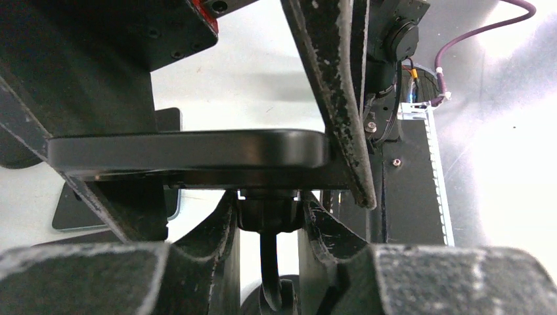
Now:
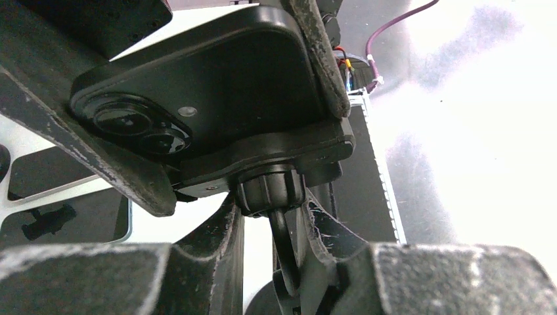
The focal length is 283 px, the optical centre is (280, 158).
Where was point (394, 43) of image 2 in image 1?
[466, 58]
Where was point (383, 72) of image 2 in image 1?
[451, 88]
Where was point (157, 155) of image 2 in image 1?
moved
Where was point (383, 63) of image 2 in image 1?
[452, 79]
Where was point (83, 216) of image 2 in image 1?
hidden
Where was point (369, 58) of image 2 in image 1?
[438, 70]
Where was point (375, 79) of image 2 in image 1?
[442, 94]
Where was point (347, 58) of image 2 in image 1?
[414, 68]
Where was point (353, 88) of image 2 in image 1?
[416, 100]
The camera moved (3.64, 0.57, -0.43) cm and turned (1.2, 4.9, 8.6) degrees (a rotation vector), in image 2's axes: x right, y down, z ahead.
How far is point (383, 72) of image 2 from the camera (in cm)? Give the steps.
Same point in image 1: (451, 88)
Lens distortion: small
With the camera's turn undone = (451, 88) rotated by (-1.2, -4.9, -8.6) degrees = (408, 75)
Shift in x = 408 − 383 = 25 px
Pixels from centre = 408 − 280 = 128 px
Depth = (focal length × move right − pixels from centre × move ahead) ÷ shift = (283 × 3.64 − 128 × (-0.43)) ÷ 25 = (1030.12 − (-55.04)) ÷ 25 = 1085.16 ÷ 25 = 43.4 cm
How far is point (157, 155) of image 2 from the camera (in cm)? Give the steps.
Same point in image 1: it moved, so can't triangulate
Estimated depth ≈ 10.4 cm
